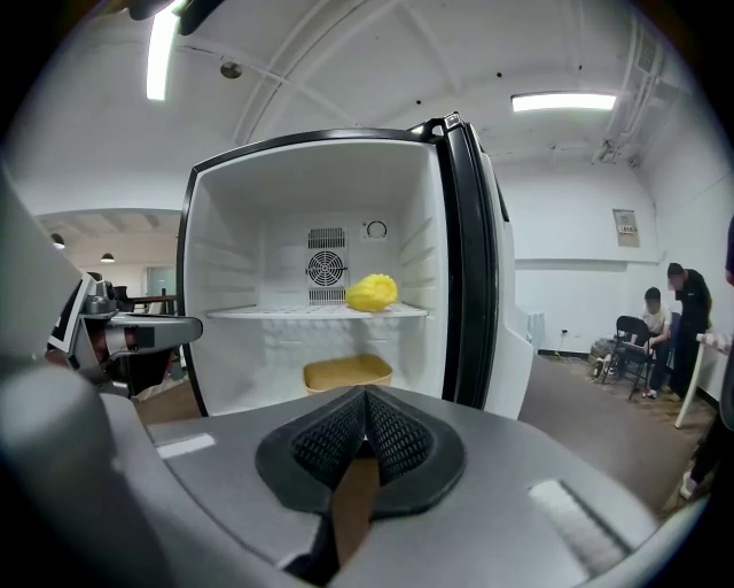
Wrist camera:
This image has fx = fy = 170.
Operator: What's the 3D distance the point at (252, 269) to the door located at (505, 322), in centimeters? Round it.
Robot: They're about 49 cm apart.
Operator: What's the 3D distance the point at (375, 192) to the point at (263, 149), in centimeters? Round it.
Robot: They're about 22 cm apart.
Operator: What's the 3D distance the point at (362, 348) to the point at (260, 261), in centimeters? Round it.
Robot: They're about 34 cm apart.
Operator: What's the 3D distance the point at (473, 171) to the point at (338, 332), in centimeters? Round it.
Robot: They're about 40 cm apart.
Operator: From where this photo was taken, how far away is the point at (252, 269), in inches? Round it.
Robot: I'd estimate 15 in.
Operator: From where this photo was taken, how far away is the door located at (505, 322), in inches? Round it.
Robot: Around 7 in.
